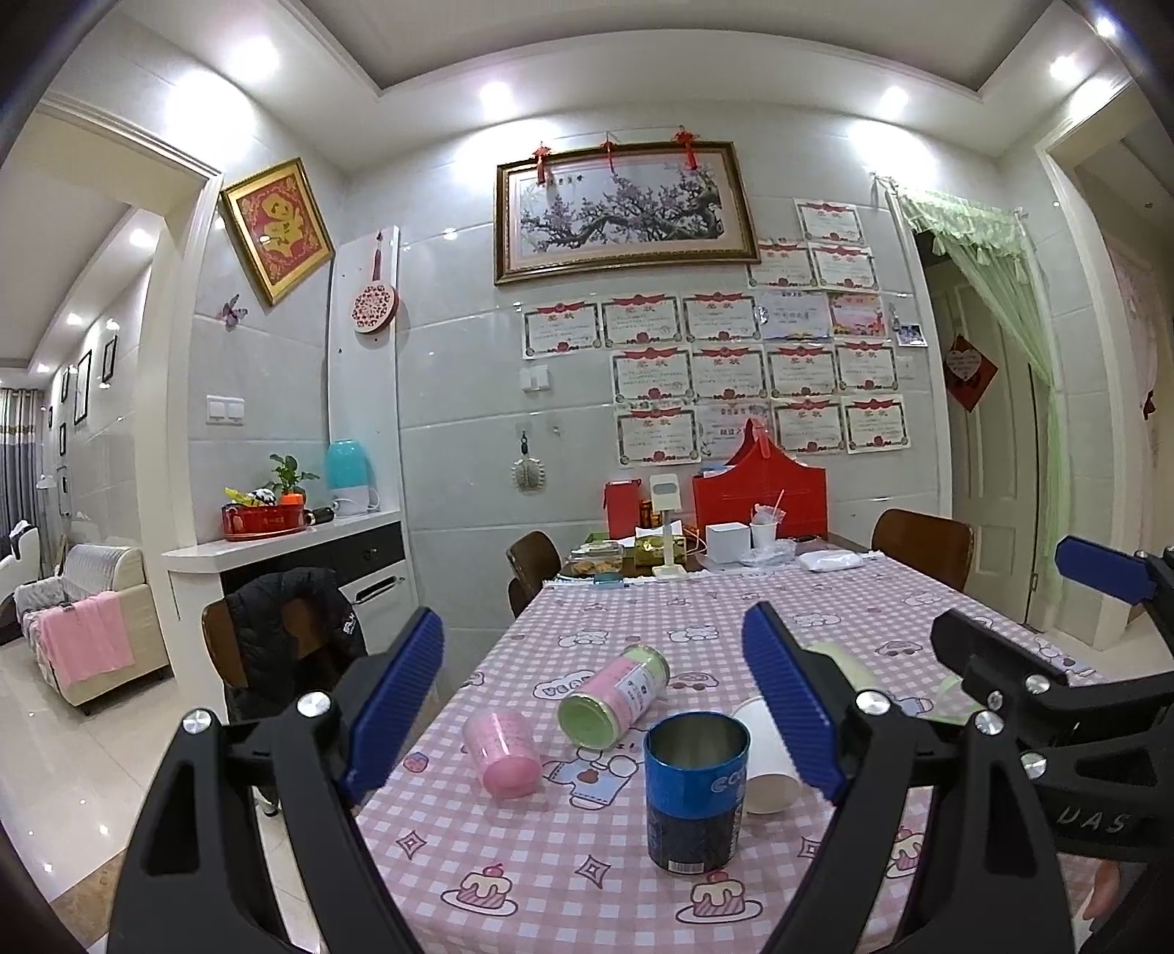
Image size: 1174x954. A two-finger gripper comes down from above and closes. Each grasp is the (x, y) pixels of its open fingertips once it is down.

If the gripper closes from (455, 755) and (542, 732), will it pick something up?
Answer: Yes

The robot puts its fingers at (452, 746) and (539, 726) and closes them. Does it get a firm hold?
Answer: Yes

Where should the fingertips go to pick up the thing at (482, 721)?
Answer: [[460, 762], [547, 741]]

